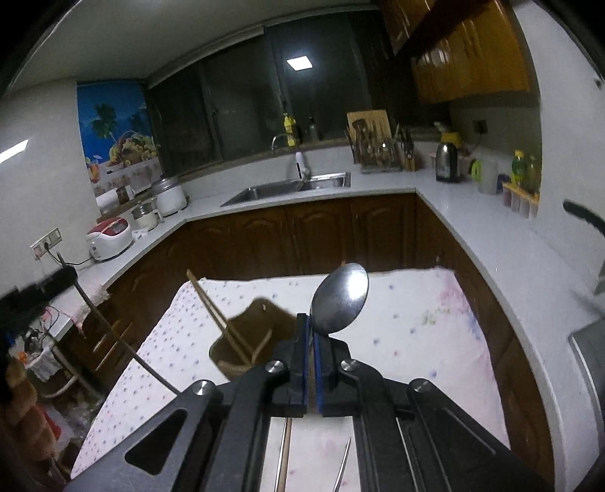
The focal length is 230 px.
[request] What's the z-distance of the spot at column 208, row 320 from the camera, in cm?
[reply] 53.9 centimetres
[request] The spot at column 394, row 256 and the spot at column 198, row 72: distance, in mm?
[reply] 2266 millimetres
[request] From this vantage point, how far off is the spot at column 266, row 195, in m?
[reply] 1.492 metres
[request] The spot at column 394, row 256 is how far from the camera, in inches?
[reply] 50.8 inches
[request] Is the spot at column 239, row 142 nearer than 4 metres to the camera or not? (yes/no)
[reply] yes
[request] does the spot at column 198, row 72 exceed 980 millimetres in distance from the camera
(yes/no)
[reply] yes
